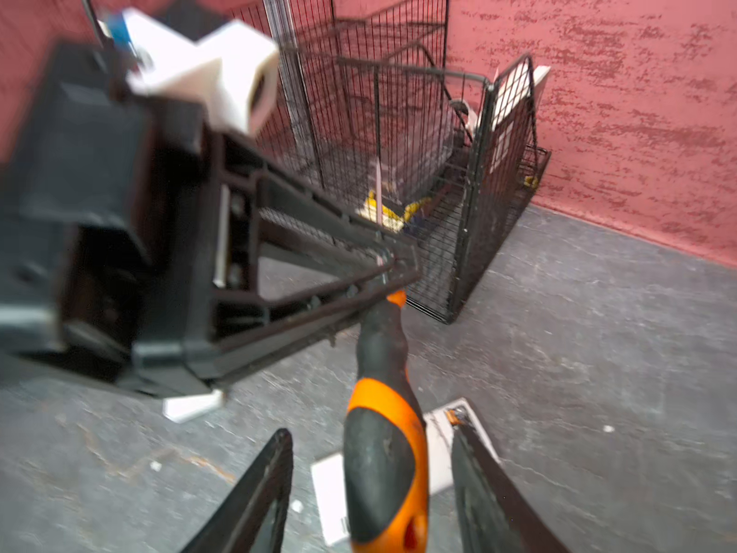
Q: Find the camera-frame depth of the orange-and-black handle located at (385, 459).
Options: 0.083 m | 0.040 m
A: 0.083 m
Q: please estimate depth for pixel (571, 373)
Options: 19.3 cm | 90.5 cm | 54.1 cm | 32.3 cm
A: 32.3 cm
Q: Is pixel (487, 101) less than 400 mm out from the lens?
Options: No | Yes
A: Yes
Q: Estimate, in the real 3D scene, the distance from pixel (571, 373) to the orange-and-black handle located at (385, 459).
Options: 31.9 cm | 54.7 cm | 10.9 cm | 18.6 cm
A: 31.9 cm
